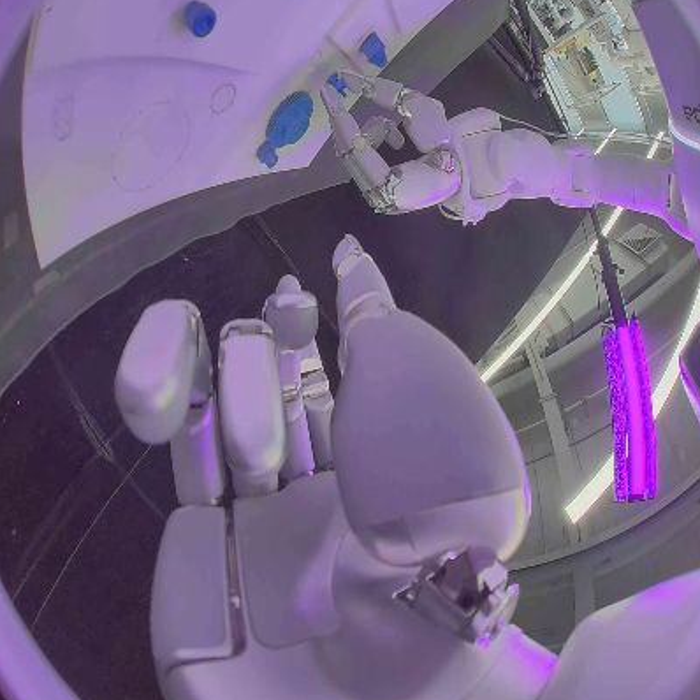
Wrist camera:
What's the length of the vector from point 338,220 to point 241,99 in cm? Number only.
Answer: 75.9
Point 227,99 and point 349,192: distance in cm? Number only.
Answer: 76.3
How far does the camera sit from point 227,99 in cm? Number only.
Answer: 13.1
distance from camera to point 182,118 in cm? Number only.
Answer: 11.1
